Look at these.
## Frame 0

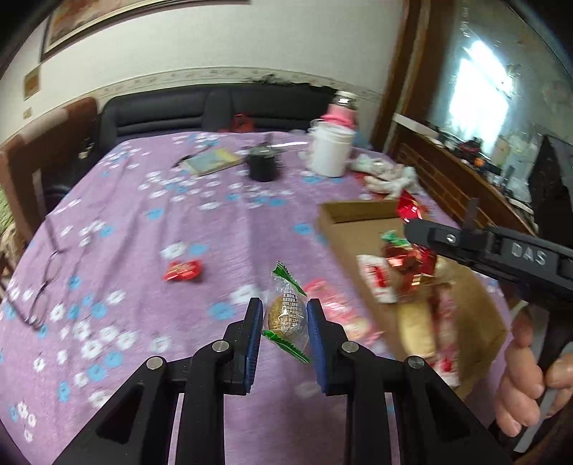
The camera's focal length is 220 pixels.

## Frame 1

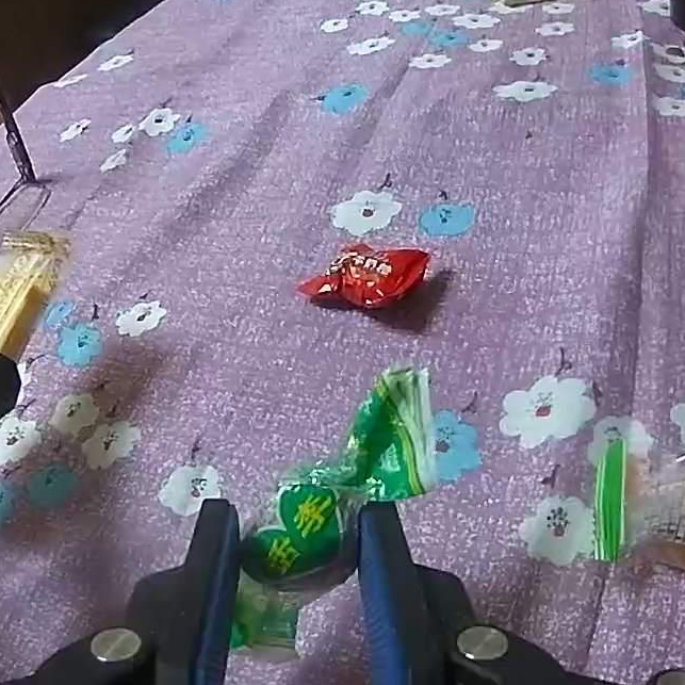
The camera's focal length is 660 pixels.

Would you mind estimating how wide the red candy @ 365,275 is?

Roughly 2.2 centimetres.

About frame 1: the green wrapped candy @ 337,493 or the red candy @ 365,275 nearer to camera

The green wrapped candy.

